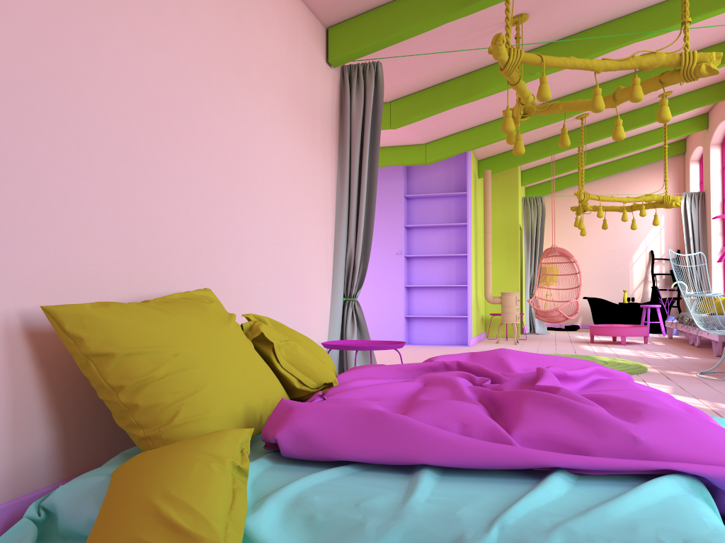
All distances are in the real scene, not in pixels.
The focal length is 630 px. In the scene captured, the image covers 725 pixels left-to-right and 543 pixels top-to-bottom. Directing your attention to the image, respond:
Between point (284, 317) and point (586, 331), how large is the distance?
35.0 ft

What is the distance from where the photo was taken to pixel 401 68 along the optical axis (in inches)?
243

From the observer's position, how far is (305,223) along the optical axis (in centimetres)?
459

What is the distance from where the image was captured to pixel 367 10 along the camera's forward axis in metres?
4.93

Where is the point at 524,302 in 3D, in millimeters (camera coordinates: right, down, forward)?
(3225, 481, 12463)

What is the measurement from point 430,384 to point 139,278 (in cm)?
134

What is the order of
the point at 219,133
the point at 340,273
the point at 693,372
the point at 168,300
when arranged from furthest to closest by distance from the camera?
the point at 693,372
the point at 340,273
the point at 219,133
the point at 168,300

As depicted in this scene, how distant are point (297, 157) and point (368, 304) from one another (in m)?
5.63

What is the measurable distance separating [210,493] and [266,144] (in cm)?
273

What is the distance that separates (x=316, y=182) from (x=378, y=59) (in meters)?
1.74

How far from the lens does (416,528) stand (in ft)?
5.50

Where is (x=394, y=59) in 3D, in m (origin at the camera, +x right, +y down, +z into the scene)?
(0.30, -2.07, 5.92)

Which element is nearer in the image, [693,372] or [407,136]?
[693,372]

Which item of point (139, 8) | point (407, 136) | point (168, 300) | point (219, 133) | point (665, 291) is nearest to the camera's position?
point (168, 300)

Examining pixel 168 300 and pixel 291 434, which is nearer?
pixel 291 434

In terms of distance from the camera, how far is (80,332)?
6.78 feet

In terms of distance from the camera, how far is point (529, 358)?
328cm

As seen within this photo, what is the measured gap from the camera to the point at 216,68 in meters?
3.39

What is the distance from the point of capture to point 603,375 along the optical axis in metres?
3.00

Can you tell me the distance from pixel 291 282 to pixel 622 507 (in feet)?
9.77

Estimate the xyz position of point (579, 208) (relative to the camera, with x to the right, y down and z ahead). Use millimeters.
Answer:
(3695, -1202, 10691)

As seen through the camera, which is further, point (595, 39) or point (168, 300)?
point (595, 39)

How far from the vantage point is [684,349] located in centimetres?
893
